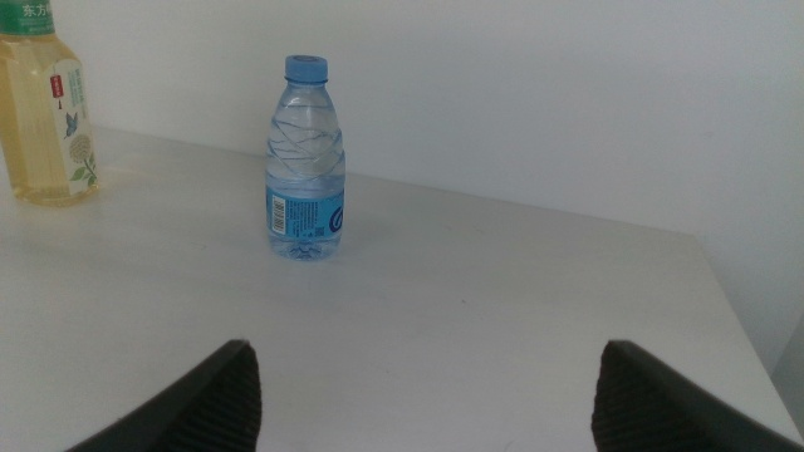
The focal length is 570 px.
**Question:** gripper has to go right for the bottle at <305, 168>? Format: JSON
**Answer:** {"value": false}

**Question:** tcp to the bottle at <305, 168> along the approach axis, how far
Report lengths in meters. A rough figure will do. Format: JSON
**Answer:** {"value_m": 0.33}

